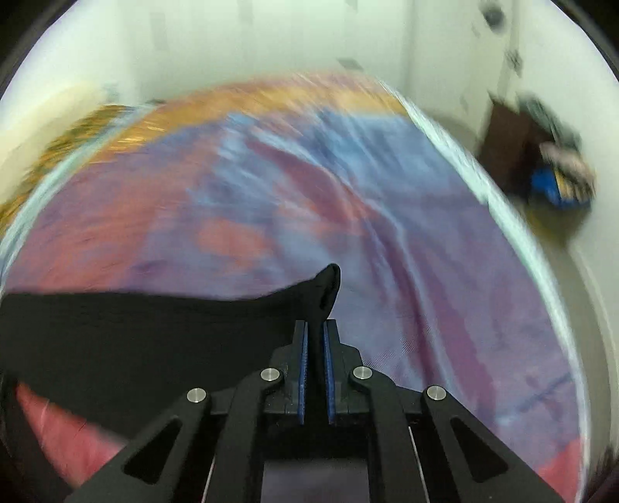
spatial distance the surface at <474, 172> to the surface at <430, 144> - 10 cm
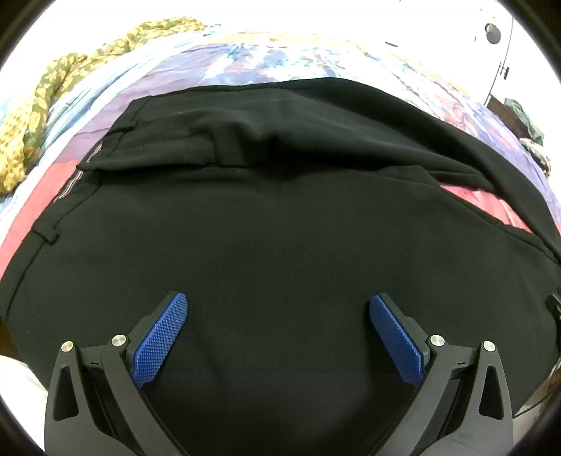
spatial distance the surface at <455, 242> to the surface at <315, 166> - 12 cm
